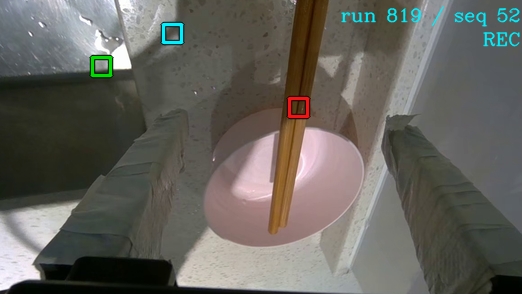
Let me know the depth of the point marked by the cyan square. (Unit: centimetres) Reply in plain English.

Relative to the camera, the point marked by the cyan square sits at a depth of 17.5 cm.

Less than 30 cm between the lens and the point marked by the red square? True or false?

true

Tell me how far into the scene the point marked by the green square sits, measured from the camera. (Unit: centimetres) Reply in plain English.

The depth at the point marked by the green square is 37.1 cm.

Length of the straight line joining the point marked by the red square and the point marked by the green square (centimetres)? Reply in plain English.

The segment joining the point marked by the red square and the point marked by the green square has a length of 31.8 cm.

